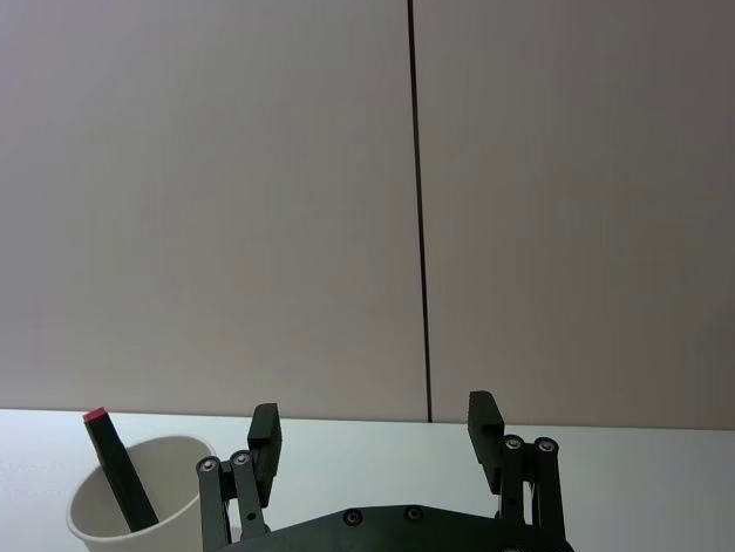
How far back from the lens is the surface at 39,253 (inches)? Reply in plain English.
The camera is separated from the surface at 39,253 by 18.9in.

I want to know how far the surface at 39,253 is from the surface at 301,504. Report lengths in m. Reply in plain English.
distance from the surface at 39,253 to the surface at 301,504 is roughly 0.374m

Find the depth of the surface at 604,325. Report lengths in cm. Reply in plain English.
From the lens, the surface at 604,325 is about 40.7cm away.

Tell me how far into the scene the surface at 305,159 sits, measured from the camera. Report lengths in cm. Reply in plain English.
Looking through the camera, the surface at 305,159 is about 39.5cm away.

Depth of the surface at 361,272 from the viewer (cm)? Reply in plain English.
In camera coordinates, the surface at 361,272 has a depth of 42.8cm.

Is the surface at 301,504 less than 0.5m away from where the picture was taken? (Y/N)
Y.

